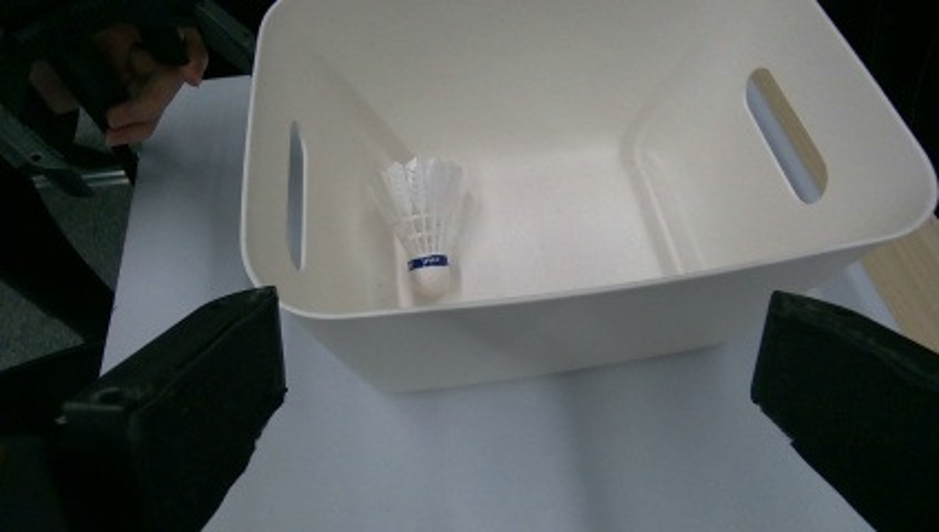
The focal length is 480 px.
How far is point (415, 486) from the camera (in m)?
0.265
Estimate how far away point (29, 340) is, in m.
1.026
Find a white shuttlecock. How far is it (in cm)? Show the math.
Position in the image: (419, 193)
Edges: (409, 269), (422, 161)
Size in the image = √((422 − 409)² + (269 − 161)²) = 109 px
Actual size ≈ 6.5 cm
Depth = focal length × actual size / size in the image = 480 × 6.5 / 109 = 28.6 cm
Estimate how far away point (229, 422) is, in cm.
7.2
